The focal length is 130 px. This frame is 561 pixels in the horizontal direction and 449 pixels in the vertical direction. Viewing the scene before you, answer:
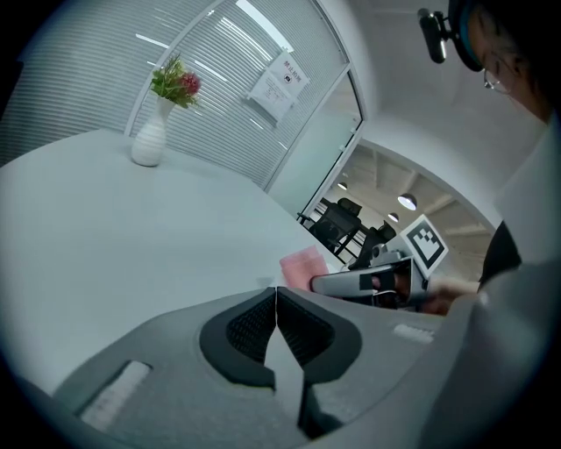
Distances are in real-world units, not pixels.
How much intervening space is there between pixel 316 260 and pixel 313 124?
1.57m

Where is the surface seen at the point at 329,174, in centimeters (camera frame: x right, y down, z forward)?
(79.1, -75.7, 194.5)

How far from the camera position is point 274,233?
39.9 centimetres

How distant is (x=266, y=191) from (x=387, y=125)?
2.33 m

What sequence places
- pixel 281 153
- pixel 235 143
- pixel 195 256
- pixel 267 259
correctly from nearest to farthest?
1. pixel 195 256
2. pixel 267 259
3. pixel 235 143
4. pixel 281 153

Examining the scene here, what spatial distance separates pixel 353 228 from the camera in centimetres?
160.1

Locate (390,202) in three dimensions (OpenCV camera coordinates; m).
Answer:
(3.659, -0.647, 3.556)

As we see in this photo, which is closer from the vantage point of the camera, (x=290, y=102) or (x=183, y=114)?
(x=183, y=114)

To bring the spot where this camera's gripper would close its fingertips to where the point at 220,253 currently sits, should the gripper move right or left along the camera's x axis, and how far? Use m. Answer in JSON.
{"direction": "left", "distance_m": 0.108}

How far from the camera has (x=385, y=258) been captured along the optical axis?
15.6 cm

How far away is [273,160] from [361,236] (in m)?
1.68

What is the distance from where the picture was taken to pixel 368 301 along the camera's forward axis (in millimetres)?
137

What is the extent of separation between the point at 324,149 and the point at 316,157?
0.580ft

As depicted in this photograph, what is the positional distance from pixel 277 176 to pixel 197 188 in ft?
3.32

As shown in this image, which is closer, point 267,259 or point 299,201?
point 267,259

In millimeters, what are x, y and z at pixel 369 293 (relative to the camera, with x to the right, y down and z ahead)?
(103, 82, 122)

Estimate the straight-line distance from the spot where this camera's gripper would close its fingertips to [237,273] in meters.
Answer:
0.12

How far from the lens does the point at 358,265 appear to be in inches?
50.87

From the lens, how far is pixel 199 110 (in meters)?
0.57

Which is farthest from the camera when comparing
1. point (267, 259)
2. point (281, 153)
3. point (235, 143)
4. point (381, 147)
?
point (381, 147)

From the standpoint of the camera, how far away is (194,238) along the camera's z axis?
0.665 feet

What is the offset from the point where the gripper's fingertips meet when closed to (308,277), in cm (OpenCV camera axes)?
(3.1, 2.2, 5.8)

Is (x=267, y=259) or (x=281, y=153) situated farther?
(x=281, y=153)

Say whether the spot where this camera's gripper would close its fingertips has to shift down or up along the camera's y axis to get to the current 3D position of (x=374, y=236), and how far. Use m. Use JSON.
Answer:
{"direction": "down", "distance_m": 0.107}

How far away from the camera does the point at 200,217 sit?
0.857 ft

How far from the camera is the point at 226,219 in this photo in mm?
313

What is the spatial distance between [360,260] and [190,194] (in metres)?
1.59
